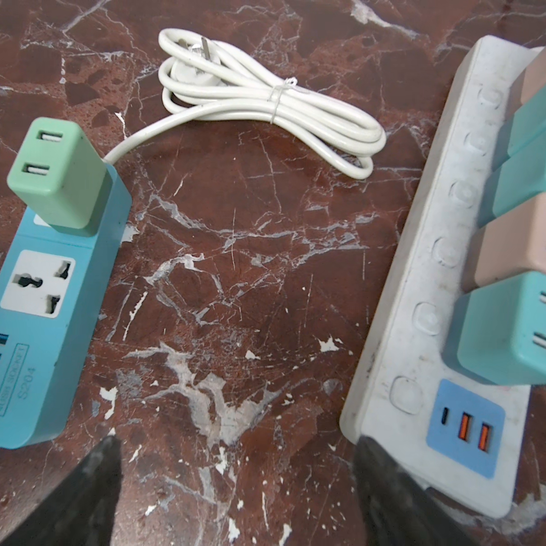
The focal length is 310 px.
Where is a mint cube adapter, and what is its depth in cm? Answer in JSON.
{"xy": [54, 179], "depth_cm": 14.4}
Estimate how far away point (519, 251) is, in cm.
14.2
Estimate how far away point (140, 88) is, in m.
0.260
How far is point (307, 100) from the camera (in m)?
0.225
